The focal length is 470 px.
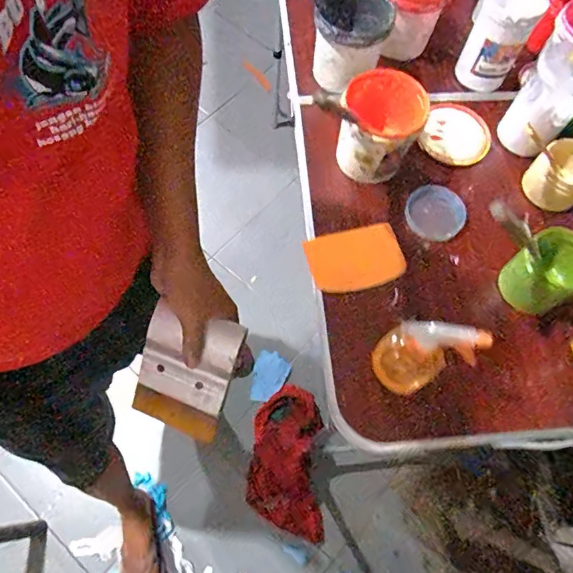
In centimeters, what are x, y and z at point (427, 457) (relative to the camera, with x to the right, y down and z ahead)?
(37.8, 46.0, 127.0)

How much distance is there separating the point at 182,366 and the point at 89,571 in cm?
94.2

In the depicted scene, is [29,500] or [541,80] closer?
[541,80]

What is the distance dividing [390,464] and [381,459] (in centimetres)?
4.8

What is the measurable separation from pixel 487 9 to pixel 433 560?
46.84 inches

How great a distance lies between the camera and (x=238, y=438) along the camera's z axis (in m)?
1.25

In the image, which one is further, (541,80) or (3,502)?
(3,502)

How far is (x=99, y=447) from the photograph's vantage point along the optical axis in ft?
2.55

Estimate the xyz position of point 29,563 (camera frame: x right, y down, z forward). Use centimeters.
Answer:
(-61.8, 66.5, 112.0)

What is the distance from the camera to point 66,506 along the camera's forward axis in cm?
116.2

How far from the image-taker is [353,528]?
47.56 inches

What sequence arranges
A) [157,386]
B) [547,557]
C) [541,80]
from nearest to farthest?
[157,386] → [541,80] → [547,557]

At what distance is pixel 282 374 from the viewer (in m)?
1.31

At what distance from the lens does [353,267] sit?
70.7cm

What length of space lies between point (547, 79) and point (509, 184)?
15.8 cm

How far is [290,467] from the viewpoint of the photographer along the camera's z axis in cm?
121.9

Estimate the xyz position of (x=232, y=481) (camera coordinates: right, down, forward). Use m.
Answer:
(-0.140, 0.502, 1.213)

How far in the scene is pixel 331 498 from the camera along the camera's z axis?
121.9 centimetres

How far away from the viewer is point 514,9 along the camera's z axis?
0.75m

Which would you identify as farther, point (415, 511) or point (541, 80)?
point (415, 511)

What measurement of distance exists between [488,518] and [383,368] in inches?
33.21

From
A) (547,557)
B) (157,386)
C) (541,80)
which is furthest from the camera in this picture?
(547,557)

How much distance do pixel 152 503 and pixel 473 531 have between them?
802mm
